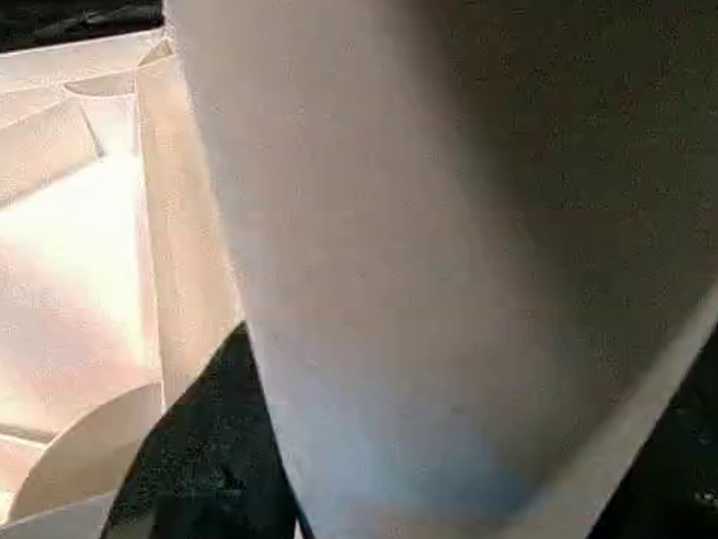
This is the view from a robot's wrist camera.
In the depth comparison of the point at (113, 242) and the leg at (469, 198), the closer one is the leg at (469, 198).
The point at (116, 129) sits 29.4 centimeters from the camera.
The distance separating the leg at (469, 198) and the ribbed underside at (33, 277) is roughly 22.4 centimeters.
When the ribbed underside at (33, 277) and the point at (46, 180) are compared by distance to the camera, the closer is the ribbed underside at (33, 277).
The point at (303, 502) appears at a camera distance of 7.5 centimeters.
The estimated distance from the point at (122, 283) to the point at (471, 113) is 20.7 centimeters.
